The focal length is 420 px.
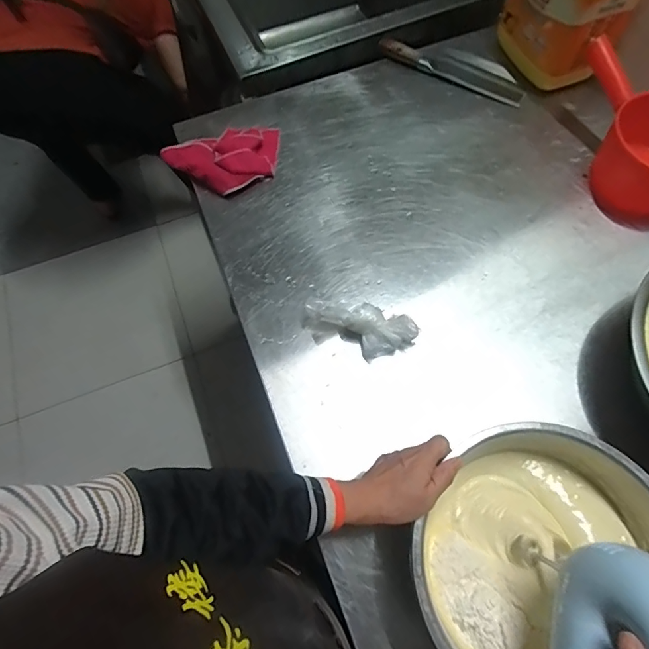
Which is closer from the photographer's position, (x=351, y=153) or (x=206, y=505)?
(x=206, y=505)

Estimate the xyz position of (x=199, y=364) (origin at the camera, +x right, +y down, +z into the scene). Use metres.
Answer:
(-0.434, 0.139, 1.476)

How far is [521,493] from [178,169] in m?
0.722

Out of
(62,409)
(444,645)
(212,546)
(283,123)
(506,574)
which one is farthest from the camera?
(62,409)

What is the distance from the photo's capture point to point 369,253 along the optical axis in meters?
0.694

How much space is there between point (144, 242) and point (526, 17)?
1.404 meters

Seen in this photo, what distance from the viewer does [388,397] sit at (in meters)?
0.610

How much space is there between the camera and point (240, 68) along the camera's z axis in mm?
943

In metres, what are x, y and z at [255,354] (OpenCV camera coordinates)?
(-0.102, 0.044, 0.625)

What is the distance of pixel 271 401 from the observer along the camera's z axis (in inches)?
23.37

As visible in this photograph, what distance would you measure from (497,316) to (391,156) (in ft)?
1.152

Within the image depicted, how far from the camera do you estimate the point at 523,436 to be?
476mm

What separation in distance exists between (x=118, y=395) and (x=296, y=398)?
1102 mm

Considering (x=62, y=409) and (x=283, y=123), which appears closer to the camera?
(x=283, y=123)

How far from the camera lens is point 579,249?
67.3 cm

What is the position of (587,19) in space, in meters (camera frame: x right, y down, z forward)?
(0.427, -0.496, 0.690)

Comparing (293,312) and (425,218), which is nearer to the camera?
(293,312)

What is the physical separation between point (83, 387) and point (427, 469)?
1563mm

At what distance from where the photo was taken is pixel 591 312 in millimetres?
637

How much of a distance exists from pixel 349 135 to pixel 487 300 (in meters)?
0.410

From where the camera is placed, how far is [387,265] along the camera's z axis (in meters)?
0.687

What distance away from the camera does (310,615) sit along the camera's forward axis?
15.23 inches

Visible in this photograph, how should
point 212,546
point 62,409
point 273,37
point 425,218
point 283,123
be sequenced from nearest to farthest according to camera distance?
point 212,546
point 425,218
point 283,123
point 273,37
point 62,409
